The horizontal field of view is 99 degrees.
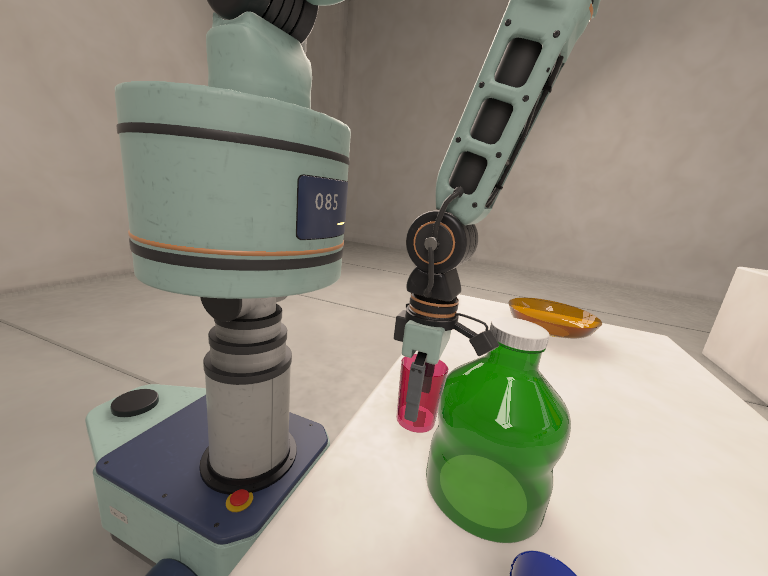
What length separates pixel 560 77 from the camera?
399.8 centimetres

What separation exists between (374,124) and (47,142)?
3828mm

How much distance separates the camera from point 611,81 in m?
3.832

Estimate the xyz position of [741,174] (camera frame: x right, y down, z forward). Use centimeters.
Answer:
(393.0, -124.8, 360.5)

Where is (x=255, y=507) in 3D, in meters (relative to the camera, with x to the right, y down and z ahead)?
(-0.240, 0.410, 0.613)

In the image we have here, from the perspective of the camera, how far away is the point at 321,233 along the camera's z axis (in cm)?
50.3

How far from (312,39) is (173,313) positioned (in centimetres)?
395.0

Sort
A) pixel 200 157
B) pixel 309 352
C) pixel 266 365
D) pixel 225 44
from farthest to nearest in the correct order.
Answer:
pixel 309 352, pixel 266 365, pixel 225 44, pixel 200 157

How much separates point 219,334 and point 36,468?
0.840 meters

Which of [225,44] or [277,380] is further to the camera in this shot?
[277,380]

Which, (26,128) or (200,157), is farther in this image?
(26,128)

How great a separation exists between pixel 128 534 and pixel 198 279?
24.07 inches

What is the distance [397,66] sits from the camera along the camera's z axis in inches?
182.95

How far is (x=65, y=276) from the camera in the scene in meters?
2.266

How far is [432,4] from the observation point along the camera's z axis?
432.1 cm

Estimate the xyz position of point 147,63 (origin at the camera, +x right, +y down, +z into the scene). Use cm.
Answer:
(-178.7, -169.6, 247.8)

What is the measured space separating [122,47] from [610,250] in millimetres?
5254

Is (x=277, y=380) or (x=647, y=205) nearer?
(x=277, y=380)

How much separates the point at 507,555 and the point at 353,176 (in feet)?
17.484

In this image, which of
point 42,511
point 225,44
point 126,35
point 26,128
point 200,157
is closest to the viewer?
point 200,157

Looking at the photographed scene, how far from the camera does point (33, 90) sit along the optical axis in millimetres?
1948

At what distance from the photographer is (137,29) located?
237.6 cm

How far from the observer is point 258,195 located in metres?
0.426
